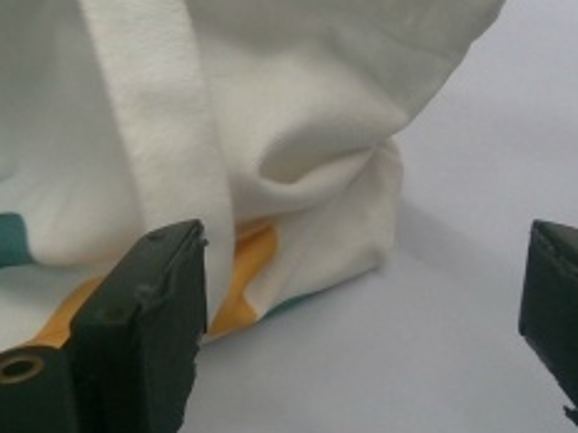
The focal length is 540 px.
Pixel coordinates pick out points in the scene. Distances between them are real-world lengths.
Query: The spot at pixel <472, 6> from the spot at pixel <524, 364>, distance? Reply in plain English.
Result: Looks like 12.5cm.
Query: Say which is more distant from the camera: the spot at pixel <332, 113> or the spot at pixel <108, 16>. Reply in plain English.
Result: I think the spot at pixel <332, 113>.
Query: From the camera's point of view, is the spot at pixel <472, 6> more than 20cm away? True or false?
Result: False.
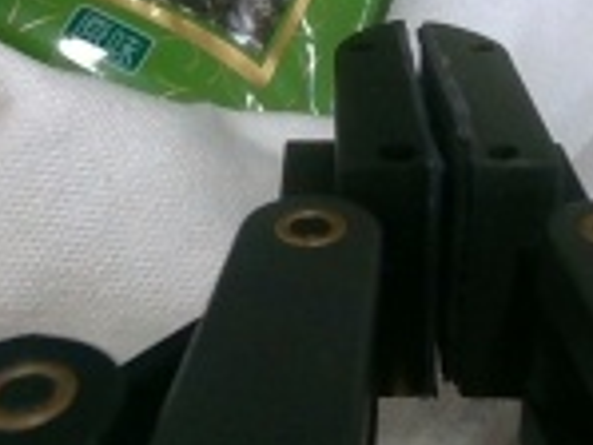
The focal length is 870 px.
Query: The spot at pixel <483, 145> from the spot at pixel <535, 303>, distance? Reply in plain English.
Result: Looks like 1.5cm.
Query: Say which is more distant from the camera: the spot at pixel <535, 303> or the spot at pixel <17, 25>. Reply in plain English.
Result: I think the spot at pixel <17, 25>.
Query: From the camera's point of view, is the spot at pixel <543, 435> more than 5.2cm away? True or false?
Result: True.
